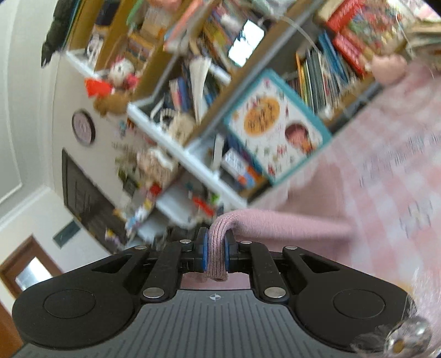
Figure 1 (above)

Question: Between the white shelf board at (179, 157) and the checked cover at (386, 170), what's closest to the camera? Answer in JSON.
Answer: {"result": "checked cover"}

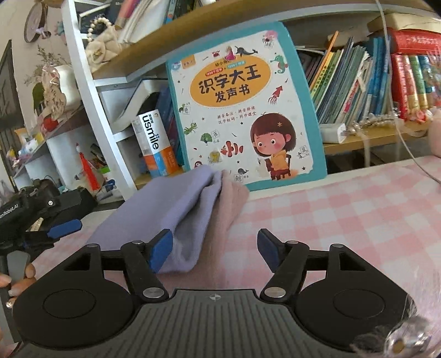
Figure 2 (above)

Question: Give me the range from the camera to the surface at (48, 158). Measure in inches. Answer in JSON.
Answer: {"result_in": 33.9}

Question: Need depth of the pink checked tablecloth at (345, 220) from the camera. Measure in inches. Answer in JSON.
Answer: {"result_in": 7.8}

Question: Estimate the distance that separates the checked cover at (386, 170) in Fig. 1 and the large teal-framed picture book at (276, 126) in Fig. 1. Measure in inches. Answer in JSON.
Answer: {"result_in": 15.9}

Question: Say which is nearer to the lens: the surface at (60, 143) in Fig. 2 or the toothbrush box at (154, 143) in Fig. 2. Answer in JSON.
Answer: {"result": "toothbrush box at (154, 143) in Fig. 2"}

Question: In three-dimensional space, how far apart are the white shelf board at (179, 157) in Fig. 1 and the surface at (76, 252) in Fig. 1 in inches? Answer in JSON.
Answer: {"result_in": 95.0}

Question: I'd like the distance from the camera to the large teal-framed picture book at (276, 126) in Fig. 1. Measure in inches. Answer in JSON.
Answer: {"result_in": 23.9}

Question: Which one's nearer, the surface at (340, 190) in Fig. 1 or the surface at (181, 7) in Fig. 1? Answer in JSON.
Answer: {"result": "surface at (340, 190) in Fig. 1"}

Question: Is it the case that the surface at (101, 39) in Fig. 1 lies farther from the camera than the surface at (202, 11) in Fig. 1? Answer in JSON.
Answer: {"result": true}

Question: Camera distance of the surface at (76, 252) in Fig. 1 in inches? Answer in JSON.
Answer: {"result_in": 82.6}

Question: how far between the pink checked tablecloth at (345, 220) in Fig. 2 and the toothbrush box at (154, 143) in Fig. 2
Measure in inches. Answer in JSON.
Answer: {"result_in": 14.7}

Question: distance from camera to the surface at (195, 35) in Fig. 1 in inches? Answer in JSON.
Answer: {"result_in": 22.9}

